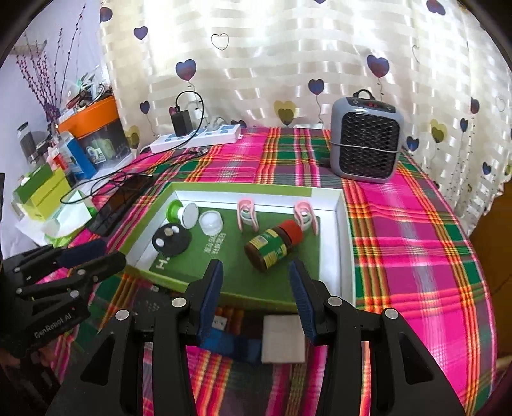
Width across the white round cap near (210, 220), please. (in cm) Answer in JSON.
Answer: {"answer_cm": 2.7}
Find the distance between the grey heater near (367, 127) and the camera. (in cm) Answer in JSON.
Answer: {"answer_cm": 22.4}
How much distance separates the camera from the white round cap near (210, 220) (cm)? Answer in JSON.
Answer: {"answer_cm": 22.8}
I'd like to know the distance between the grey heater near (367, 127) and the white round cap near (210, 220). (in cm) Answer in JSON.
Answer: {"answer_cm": 24.5}
